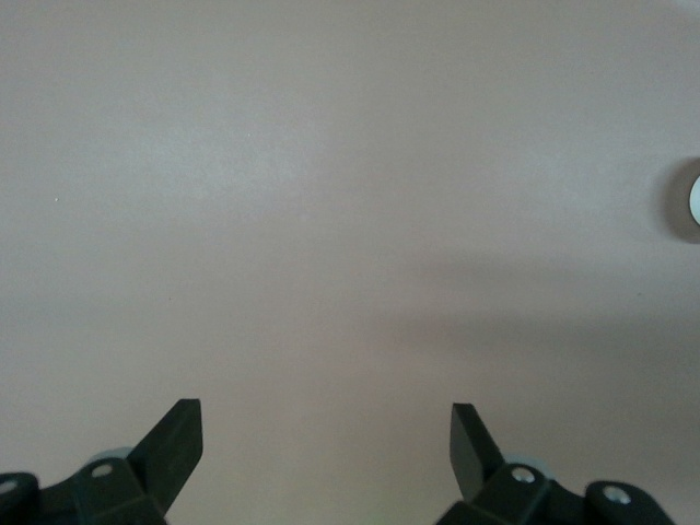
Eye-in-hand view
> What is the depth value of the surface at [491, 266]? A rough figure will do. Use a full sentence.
From where the picture was taken, the surface at [491, 266] is about 594 mm away.
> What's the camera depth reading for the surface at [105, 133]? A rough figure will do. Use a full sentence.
The camera's distance to the surface at [105, 133] comes out to 574 mm.
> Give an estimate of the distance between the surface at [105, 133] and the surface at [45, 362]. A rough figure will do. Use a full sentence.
From the surface at [105, 133] to the surface at [45, 362] it is 341 mm.
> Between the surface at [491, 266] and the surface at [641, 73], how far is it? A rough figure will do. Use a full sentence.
The segment joining the surface at [641, 73] and the surface at [491, 266] has a length of 325 mm.
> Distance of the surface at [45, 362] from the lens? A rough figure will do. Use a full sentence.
The surface at [45, 362] has a depth from the camera of 610 mm.
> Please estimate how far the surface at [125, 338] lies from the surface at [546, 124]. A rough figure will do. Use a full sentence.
From the surface at [125, 338] to the surface at [546, 124] it is 662 mm.
